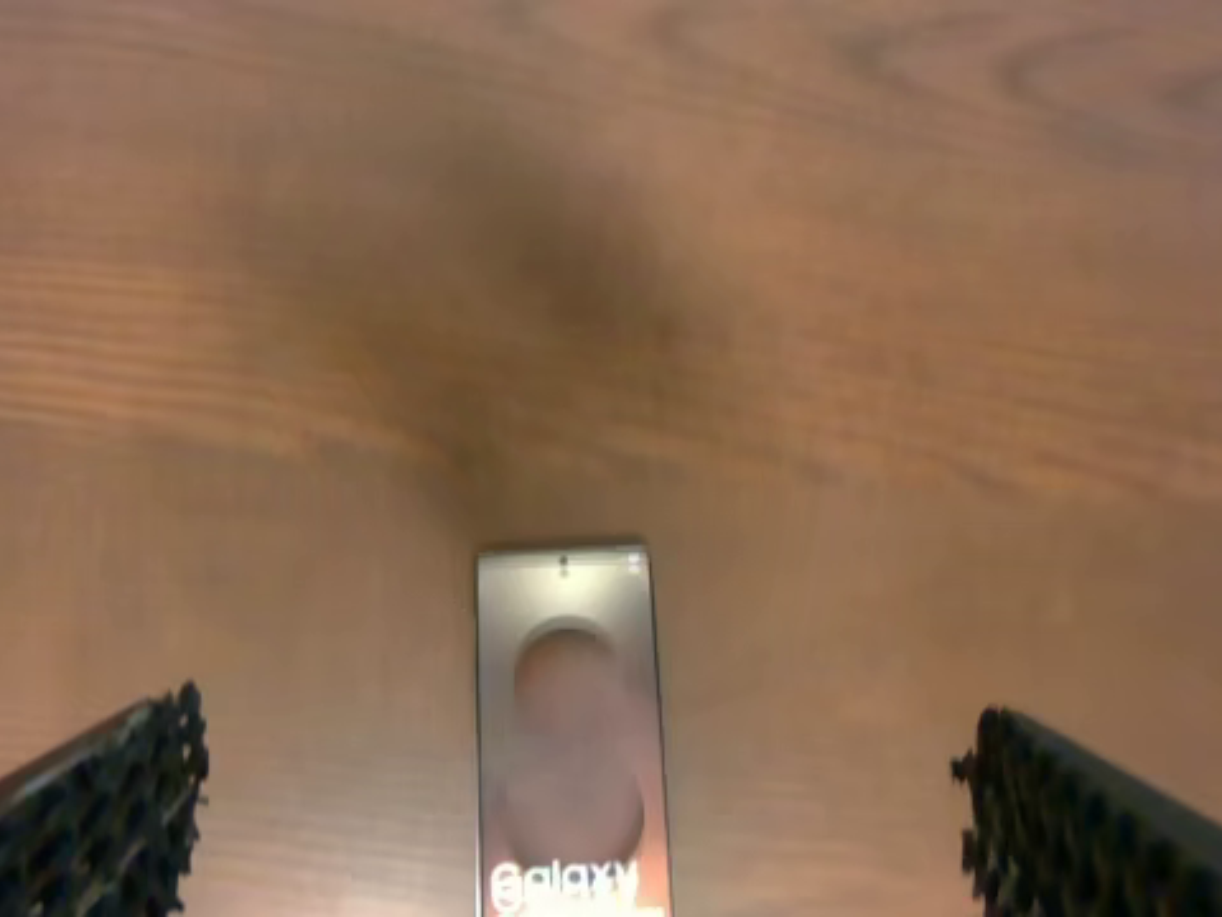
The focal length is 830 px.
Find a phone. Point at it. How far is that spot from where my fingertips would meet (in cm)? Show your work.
Where the fingertips would meet: at (593, 752), depth ≈ 9.5 cm
Phone: at (571, 699), depth ≈ 34.7 cm
Forward = object depth - fingertip depth = 34.7 - 9.5 = 25.2 cm
Right of the fingertips ≈ -1.2 cm
Down from the fingertips ≈ 6.7 cm
Distance = √(forward² + right² + down²) = √(25.2² + (-1.2)² + 6.7²) = 26.1 cm
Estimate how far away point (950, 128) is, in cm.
45.0
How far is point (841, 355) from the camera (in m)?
0.407
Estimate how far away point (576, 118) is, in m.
0.421
